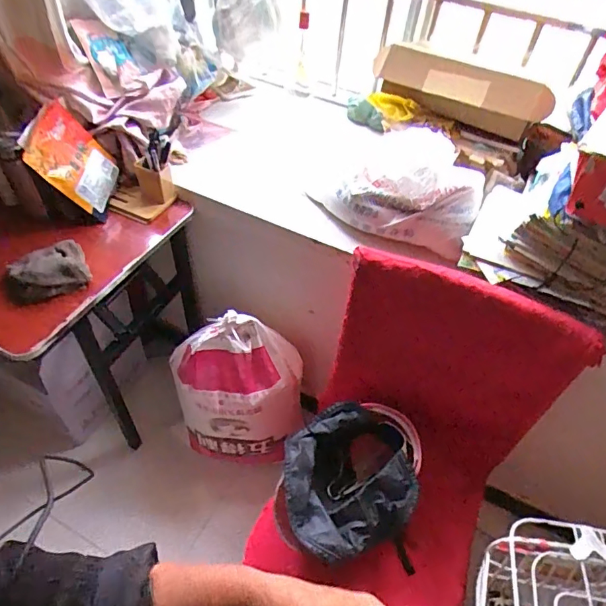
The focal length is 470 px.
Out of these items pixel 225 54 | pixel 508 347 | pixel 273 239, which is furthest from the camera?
pixel 225 54

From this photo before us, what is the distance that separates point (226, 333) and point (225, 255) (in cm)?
23.2

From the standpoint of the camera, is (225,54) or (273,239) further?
(225,54)

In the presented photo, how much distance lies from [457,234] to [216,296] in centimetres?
68.7

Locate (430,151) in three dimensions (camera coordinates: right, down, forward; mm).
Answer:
(274, -326, 1015)

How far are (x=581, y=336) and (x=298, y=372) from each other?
2.051 feet

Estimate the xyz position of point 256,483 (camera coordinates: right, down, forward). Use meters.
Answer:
(-0.146, 0.565, 1.471)

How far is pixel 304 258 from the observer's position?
1.185 metres

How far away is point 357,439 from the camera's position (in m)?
0.970

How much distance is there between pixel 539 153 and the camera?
3.516 ft

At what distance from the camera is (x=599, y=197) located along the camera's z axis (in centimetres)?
75.4

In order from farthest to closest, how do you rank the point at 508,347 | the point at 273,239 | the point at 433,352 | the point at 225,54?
the point at 225,54 > the point at 273,239 > the point at 433,352 > the point at 508,347

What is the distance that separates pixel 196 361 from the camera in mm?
1140

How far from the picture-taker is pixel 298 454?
90.9 cm

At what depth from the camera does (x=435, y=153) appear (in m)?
1.019

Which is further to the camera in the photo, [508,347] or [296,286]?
[296,286]

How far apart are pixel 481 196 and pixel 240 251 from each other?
1.959ft

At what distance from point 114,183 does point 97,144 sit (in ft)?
0.314

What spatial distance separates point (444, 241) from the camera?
1024 millimetres

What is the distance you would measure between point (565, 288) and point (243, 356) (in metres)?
0.707

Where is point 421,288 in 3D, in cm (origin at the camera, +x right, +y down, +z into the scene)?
(22.9, -2.9, 91.0)

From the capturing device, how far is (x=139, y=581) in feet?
1.119

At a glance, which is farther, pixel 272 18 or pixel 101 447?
pixel 101 447
